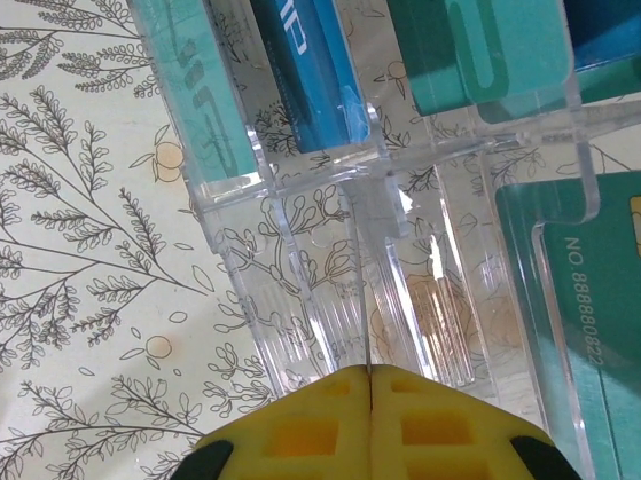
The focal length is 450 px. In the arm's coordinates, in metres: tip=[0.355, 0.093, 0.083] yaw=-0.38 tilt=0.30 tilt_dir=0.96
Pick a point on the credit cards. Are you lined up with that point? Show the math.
Credit cards: at (487, 36)
Going straight down, the gripper lands at: (353, 287)
Gap right in the picture ≈ 0.017 m
Gap up in the picture ≈ 0.067 m
Picture right, in the arm's axes = (cos(yaw), sin(yaw)) = (cos(-0.38), sin(-0.38)) = (0.929, -0.371)
Picture up, in the arm's axes = (-sin(yaw), cos(yaw)) = (0.371, 0.929)
Move = gap right · picture right + gap up · picture up = 0.017 · (0.929, -0.371) + 0.067 · (0.371, 0.929) = (0.041, 0.056) m
Goal = tip + move = (0.355, 0.093) + (0.041, 0.056) = (0.396, 0.149) m
Length of the move = √(0.041² + 0.056²) = 0.069 m
Lined up (within 0.02 m)? 0.069 ≥ 0.02, so no
